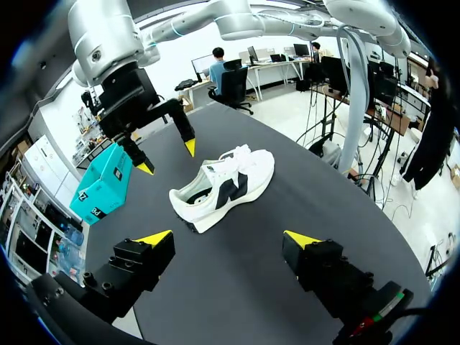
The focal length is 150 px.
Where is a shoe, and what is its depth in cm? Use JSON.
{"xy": [227, 182], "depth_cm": 33.0}
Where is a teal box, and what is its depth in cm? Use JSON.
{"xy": [103, 188], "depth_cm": 43.8}
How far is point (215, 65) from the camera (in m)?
1.924
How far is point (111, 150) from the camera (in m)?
0.708
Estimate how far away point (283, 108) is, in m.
2.411
